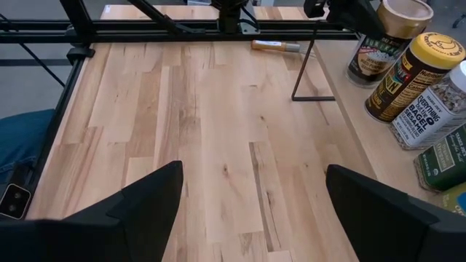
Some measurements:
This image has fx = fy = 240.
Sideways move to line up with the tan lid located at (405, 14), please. right 20.3 centimeters
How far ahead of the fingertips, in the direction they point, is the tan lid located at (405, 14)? 23.0 centimeters
